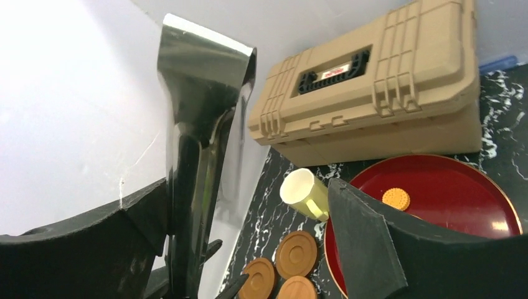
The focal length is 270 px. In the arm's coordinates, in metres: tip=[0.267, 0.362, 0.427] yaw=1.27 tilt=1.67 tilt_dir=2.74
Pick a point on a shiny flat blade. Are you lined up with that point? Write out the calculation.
Shiny flat blade: at (199, 93)
Spot straight below the gripper: below the picture
Gap right in the picture ≈ 0.034 m
Gap up in the picture ≈ -0.018 m (as if seen from straight overhead; perspective puts the point's pixel above the landing spot)
Picture right, in the arm's axes = (cos(yaw), sin(yaw)) = (cos(1.27), sin(1.27)) = (0.296, 0.955)
Picture up, in the arm's axes = (-sin(yaw), cos(yaw)) = (-0.955, 0.296)
Move = gap right × picture right + gap up × picture up = 0.034 × (0.296, 0.955) + (-0.018) × (-0.955, 0.296) = (0.027, 0.027) m
New position = tip + move = (0.267, 0.362) + (0.027, 0.027) = (0.294, 0.389) m
Distance to move = √(0.027² + 0.027²) = 0.038 m
Lined up (within 0.02 m)? 0.038 ≥ 0.02, so no
